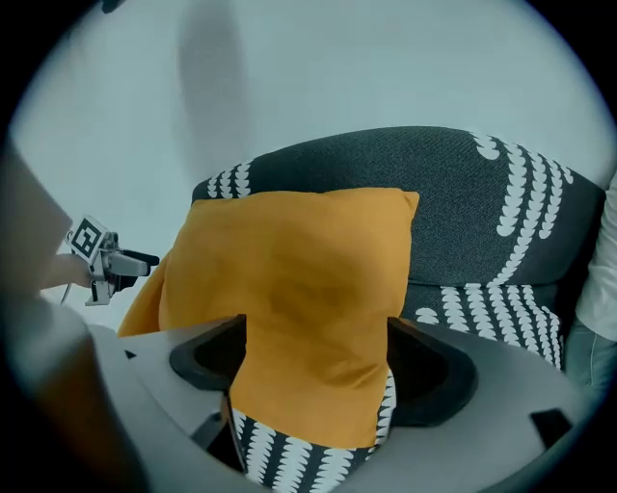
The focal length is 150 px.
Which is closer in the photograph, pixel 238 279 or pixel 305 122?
pixel 238 279

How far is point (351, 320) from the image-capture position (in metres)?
0.148

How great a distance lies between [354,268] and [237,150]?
0.389m

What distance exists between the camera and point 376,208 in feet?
0.581

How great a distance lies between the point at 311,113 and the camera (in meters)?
0.214

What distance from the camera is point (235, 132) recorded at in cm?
27.7

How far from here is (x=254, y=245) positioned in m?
0.196

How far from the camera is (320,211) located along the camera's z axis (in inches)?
7.39

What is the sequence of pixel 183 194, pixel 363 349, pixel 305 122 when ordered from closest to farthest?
1. pixel 363 349
2. pixel 305 122
3. pixel 183 194

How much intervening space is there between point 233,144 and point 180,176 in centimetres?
33.9

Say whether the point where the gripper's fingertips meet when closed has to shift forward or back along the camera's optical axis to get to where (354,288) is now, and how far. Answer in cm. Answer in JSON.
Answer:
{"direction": "forward", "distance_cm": 4.6}

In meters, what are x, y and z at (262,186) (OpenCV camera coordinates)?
(-0.098, -0.127, 0.288)

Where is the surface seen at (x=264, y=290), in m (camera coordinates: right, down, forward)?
(-0.055, 0.054, 0.172)

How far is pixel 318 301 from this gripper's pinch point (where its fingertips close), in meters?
0.056

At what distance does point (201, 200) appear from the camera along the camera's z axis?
33.8 centimetres

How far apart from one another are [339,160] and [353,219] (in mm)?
115

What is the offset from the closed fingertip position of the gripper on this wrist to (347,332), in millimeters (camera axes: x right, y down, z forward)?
(50, 43, 39)

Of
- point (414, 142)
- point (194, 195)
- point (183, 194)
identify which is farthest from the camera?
point (183, 194)

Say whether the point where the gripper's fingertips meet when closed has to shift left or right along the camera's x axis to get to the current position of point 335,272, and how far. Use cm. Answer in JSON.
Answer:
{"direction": "right", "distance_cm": 3.6}

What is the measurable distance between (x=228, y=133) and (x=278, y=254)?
34.7 centimetres

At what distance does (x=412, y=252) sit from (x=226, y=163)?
0.508 m

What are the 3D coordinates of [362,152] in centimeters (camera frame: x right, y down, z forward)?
(8.5, -14.8, 19.9)

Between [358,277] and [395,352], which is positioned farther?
[358,277]

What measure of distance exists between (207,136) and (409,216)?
509 mm

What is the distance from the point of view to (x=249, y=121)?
0.827ft

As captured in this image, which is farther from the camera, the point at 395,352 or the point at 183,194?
the point at 183,194

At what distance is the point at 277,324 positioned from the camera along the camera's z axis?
0.158m
